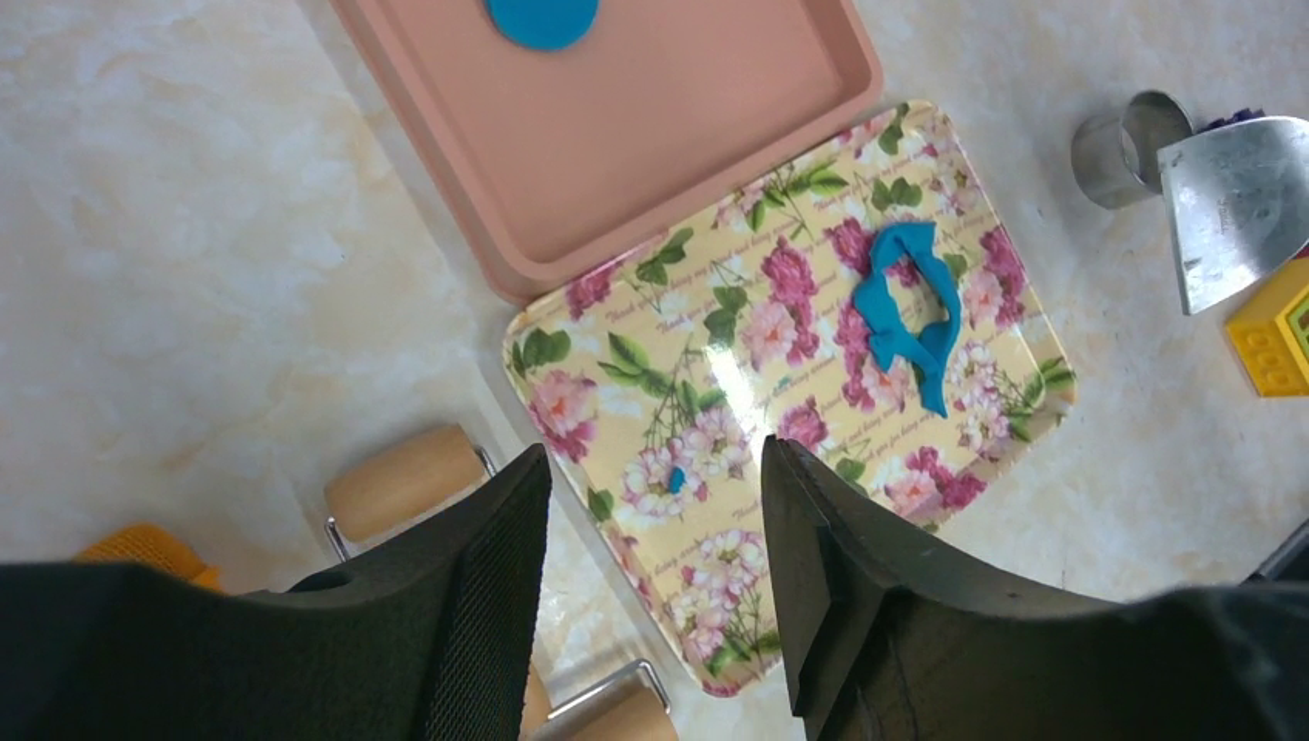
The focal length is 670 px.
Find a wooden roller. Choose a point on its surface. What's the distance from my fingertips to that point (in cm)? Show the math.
Where the fingertips would meet: at (665, 458), depth: about 14.9 cm
Wooden roller: at (420, 471), depth: about 27.4 cm
Ahead = object depth - fingertip depth = 27.4 - 14.9 = 12.5 cm
Right of the fingertips: about -10.0 cm
Down from the fingertips: about 2.2 cm
Distance = sqrt(ahead^2 + right^2 + down^2) = sqrt(12.5^2 + (-10.0)^2 + 2.2^2) = 16.2 cm
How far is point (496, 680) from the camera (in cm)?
9.1
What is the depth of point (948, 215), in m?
0.403
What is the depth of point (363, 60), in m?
0.302
